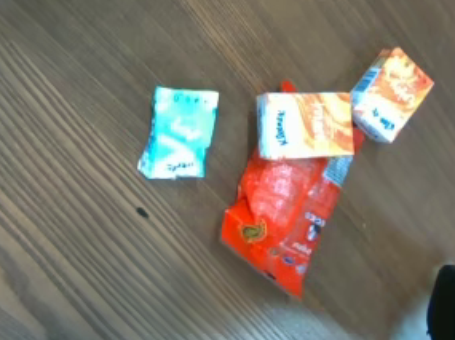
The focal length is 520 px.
[request] How wide does the hand have to open to take the orange carton seen at [391, 88]?
1) 21 cm 2) 15 cm 3) 11 cm 4) 8 cm
[reply] 4
[request] Could you estimate how far the red stick packet seen at [289, 189] is from the camera?
1) 75 cm 2) 43 cm 3) 25 cm 4) 14 cm
[reply] 2
